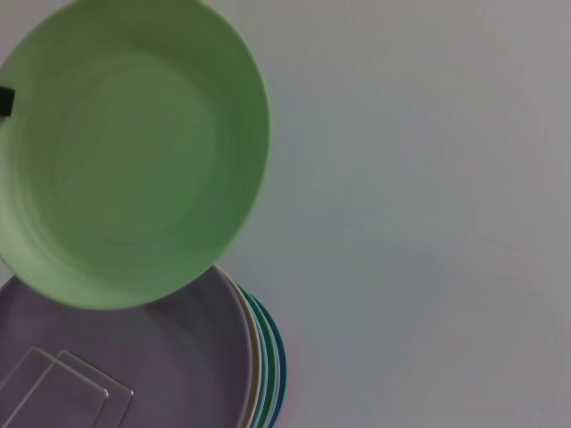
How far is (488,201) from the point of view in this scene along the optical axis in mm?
585

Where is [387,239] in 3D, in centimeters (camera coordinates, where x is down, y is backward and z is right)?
(2.6, -58.8, 10.5)

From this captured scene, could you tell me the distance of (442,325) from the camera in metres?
0.552

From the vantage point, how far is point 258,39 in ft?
2.270

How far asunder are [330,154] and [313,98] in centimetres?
7.8

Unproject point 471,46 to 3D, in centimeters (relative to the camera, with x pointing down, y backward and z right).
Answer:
(-20.0, -64.6, 21.3)

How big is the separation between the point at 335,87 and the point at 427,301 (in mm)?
276

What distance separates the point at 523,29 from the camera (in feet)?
2.112

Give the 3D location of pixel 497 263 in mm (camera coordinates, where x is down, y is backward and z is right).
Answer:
(50, -564, 213)

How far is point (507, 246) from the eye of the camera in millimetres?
568

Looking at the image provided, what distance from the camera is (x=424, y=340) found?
0.549 metres

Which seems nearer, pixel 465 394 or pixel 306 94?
pixel 465 394

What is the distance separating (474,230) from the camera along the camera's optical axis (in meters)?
0.578

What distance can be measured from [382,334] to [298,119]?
0.270m

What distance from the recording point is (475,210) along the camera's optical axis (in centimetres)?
58.4

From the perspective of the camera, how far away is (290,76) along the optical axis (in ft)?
2.195

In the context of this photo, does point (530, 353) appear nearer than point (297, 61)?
Yes

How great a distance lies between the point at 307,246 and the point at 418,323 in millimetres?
142

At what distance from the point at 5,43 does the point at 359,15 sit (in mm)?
448

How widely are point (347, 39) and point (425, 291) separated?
0.325 m
